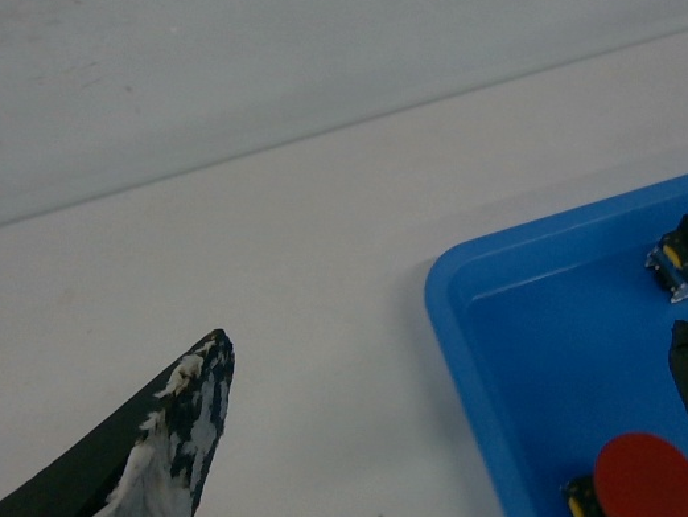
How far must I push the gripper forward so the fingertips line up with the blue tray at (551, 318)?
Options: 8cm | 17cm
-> 17cm
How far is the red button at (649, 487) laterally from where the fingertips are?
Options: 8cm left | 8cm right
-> 8cm right
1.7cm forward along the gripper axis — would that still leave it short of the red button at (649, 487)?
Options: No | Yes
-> Yes
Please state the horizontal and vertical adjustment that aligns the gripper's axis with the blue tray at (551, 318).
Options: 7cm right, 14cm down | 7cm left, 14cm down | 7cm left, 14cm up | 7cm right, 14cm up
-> 7cm right, 14cm down
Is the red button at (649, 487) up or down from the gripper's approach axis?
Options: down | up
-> down
